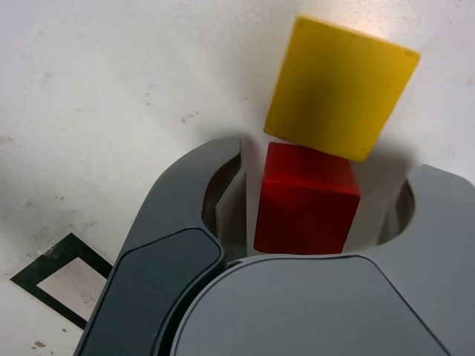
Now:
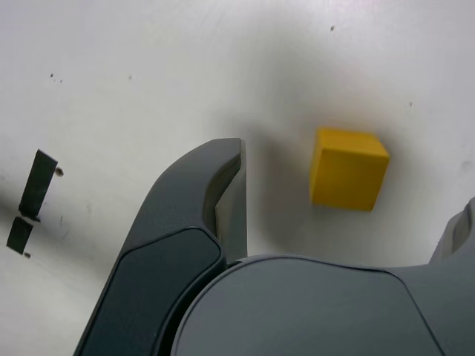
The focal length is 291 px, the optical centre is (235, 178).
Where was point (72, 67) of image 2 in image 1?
out of view
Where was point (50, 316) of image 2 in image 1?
out of view
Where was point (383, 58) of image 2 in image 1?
out of view
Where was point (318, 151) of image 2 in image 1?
moved
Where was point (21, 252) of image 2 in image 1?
out of view
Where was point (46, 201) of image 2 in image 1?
out of view
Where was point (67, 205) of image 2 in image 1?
out of view
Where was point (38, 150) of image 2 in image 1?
out of view
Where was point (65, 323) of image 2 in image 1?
out of view
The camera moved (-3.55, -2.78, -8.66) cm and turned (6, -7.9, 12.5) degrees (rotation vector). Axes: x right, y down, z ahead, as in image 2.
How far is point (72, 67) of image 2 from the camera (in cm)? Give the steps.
In image 1: out of view, so can't triangulate
Estimated depth: about 21.6 cm
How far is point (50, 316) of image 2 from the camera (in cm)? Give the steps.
In image 1: out of view, so can't triangulate
Estimated depth: about 39.0 cm
